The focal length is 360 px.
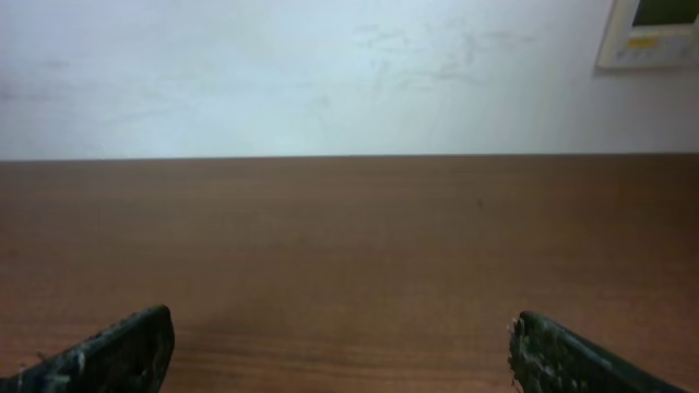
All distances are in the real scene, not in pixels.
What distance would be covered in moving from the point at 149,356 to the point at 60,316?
341 mm

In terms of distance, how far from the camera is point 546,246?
38.9 cm

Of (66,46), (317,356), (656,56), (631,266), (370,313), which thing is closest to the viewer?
(317,356)

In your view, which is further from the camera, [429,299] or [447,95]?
[447,95]

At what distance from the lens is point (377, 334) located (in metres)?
0.300

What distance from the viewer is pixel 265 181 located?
1.820 feet

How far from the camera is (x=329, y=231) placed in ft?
1.416

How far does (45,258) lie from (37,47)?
0.392m

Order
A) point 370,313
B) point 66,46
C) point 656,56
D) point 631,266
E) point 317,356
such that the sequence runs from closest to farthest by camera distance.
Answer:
point 317,356
point 370,313
point 631,266
point 656,56
point 66,46

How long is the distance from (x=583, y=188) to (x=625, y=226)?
0.305 ft

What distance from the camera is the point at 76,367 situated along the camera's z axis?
6.2 cm

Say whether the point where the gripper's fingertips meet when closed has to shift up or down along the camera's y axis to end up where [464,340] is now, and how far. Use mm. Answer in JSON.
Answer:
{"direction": "down", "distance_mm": 84}

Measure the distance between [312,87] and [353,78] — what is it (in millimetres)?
68

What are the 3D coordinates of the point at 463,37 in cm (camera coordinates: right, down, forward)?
(17.5, -23.6, 52.6)

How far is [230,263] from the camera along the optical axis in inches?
15.27

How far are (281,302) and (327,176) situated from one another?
0.267m

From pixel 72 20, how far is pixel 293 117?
14.71 inches

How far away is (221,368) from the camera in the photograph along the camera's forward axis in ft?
0.910

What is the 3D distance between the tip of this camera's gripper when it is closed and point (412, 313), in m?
0.240

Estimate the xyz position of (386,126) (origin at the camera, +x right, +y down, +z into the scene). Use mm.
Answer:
(67, -118, 603)

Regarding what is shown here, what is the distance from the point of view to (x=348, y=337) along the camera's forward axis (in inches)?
11.72

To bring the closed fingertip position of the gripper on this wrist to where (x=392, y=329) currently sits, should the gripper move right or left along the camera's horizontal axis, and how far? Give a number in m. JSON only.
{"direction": "right", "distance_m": 0.040}

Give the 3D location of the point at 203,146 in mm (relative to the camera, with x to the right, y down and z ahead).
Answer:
(-260, -89, 645)

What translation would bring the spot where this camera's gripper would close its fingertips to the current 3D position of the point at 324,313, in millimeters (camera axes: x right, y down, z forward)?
(-19, 72, 226)

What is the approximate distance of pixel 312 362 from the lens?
27.9 cm

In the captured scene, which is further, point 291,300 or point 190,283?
point 190,283

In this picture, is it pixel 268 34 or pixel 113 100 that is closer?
pixel 268 34
